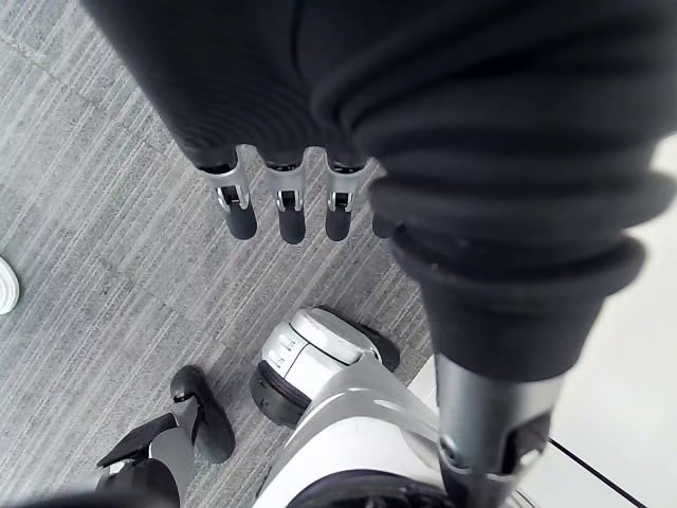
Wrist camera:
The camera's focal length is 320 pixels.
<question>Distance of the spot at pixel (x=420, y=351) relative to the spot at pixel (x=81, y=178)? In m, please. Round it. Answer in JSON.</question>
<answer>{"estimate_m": 0.71}</answer>
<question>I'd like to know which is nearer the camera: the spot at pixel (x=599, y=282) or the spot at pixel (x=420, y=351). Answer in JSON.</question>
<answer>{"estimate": "spot at pixel (x=599, y=282)"}</answer>
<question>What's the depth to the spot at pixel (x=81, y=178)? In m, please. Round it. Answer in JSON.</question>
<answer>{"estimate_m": 0.58}</answer>
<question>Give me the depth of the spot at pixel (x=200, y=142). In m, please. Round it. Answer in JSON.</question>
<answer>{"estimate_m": 0.10}</answer>
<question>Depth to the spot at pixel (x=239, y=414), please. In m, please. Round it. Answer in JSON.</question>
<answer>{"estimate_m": 0.63}</answer>
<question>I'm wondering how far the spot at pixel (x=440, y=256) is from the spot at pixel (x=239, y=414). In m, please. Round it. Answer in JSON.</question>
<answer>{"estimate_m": 0.67}</answer>
